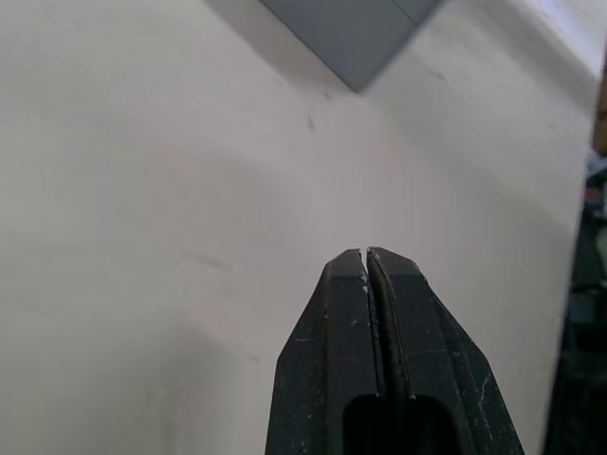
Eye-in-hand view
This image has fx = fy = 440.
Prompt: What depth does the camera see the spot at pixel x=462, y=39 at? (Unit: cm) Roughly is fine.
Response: ~28 cm

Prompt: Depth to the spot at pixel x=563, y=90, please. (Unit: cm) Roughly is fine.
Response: ~34 cm

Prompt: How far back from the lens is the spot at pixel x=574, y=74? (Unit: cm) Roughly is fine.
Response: ~36 cm

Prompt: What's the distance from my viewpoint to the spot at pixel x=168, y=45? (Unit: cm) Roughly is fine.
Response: ~16 cm

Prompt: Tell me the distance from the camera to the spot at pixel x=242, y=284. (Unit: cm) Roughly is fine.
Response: ~14 cm

